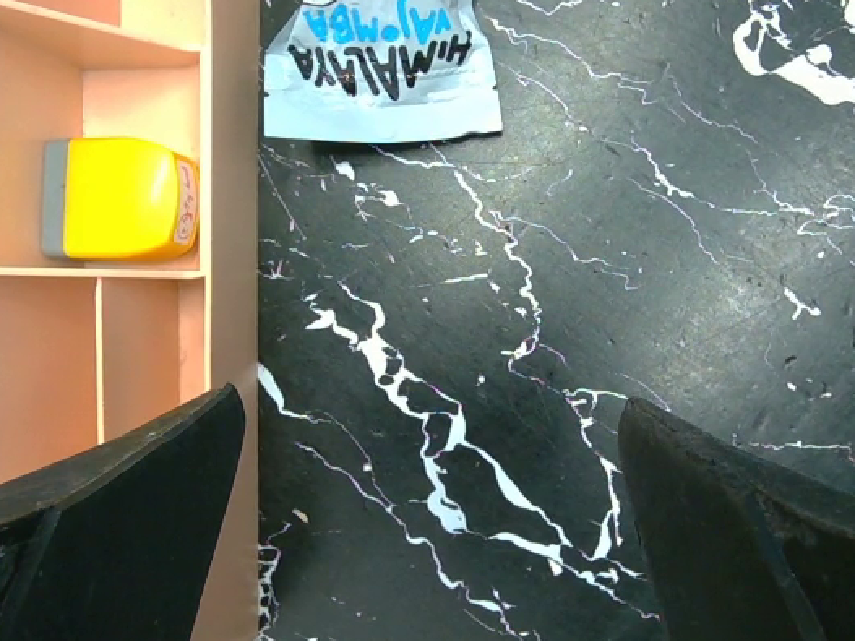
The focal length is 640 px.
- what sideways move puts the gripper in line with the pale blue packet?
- 0.7 in to the left.
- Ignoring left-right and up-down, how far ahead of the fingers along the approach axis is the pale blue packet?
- 5.9 in.
